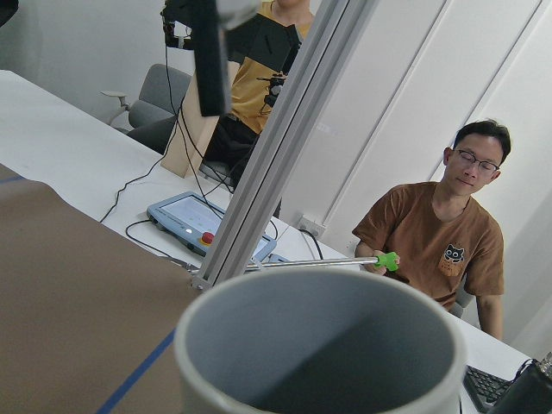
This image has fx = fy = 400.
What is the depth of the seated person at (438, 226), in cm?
147.0
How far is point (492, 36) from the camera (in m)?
2.107
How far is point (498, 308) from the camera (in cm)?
149.5
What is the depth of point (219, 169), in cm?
162.9
